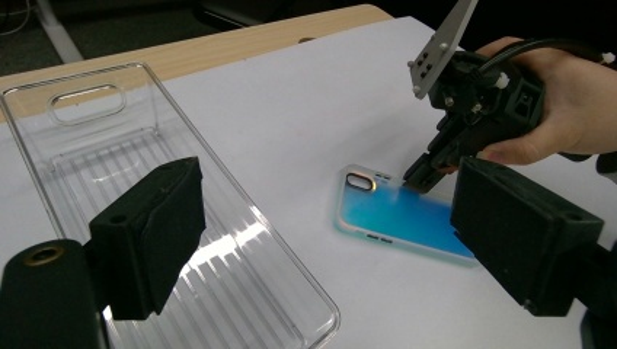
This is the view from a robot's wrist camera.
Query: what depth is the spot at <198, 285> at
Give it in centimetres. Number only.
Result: 23.2
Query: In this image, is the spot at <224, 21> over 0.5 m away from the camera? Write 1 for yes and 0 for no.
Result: 1
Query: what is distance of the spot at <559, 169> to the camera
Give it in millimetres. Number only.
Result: 418
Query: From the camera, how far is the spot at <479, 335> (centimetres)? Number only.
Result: 25.6
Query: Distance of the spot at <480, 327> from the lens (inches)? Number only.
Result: 10.2
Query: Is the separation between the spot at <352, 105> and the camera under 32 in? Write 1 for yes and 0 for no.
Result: 1
